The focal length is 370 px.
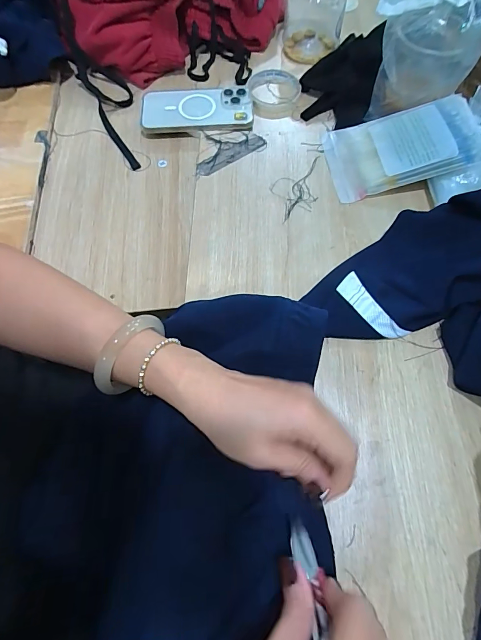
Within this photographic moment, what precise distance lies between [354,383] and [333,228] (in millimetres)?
178

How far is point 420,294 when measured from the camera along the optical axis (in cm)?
34.7

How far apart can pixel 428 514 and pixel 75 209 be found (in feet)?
1.703

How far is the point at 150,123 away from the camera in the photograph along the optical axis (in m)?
0.514

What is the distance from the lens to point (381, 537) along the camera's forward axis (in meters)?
0.309

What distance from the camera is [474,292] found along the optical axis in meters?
0.333

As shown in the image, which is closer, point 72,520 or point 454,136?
point 72,520

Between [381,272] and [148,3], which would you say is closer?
[381,272]

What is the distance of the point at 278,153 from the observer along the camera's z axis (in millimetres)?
455

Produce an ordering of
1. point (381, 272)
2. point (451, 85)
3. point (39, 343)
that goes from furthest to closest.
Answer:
point (451, 85) > point (381, 272) > point (39, 343)

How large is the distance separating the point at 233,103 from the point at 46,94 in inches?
11.68

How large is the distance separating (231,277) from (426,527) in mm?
287

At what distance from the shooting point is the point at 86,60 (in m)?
0.562

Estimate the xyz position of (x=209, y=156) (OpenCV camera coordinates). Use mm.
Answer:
(-39, -213, 456)

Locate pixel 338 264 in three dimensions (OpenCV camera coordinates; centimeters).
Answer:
(10.8, -6.2, 38.8)

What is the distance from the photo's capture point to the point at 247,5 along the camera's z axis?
0.555 metres

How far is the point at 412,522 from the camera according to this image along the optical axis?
1.021ft

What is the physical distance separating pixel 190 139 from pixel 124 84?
0.165 meters

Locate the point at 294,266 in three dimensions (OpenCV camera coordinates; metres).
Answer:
(0.061, -0.060, 0.397)

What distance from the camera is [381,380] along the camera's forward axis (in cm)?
35.1

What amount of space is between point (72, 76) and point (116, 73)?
0.067 m

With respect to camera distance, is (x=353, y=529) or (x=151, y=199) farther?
(x=151, y=199)

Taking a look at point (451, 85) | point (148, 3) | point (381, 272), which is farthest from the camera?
point (148, 3)
